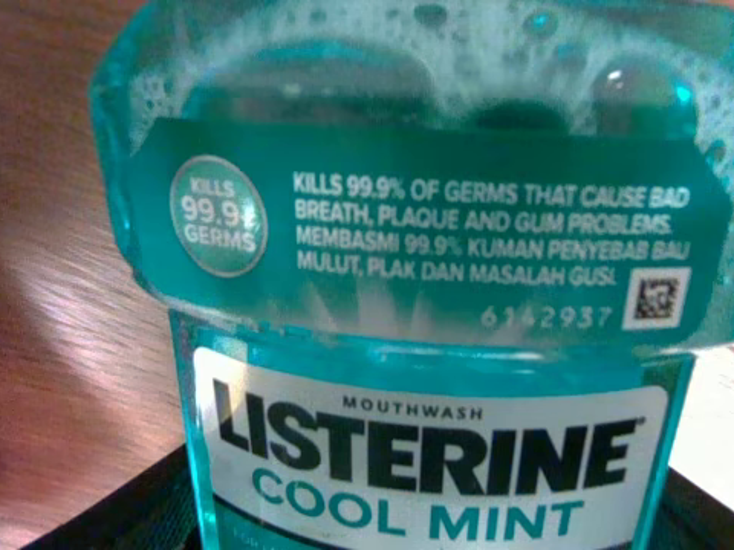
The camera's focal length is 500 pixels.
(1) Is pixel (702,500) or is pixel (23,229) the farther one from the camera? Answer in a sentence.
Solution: I'd go with pixel (23,229).
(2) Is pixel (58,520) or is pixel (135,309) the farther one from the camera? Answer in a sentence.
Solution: I'd go with pixel (58,520).
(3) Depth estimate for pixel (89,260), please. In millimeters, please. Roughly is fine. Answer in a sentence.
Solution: Pixel (89,260) sits about 98 millimetres away.
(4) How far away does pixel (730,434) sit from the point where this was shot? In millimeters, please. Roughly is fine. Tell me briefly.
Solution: Close to 89 millimetres.
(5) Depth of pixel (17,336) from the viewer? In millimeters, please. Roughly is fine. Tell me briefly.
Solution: 106 millimetres or so.
